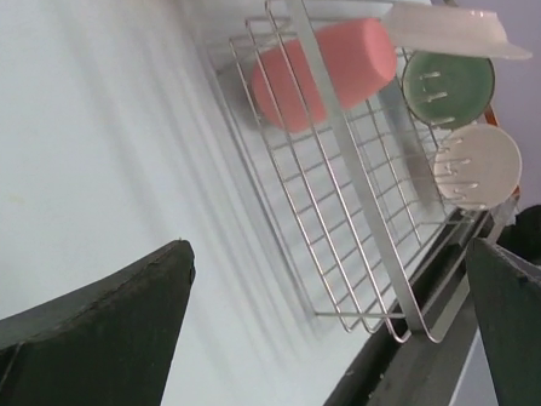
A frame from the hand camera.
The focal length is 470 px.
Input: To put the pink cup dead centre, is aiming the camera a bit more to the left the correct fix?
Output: no
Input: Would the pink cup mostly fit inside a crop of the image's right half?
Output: yes
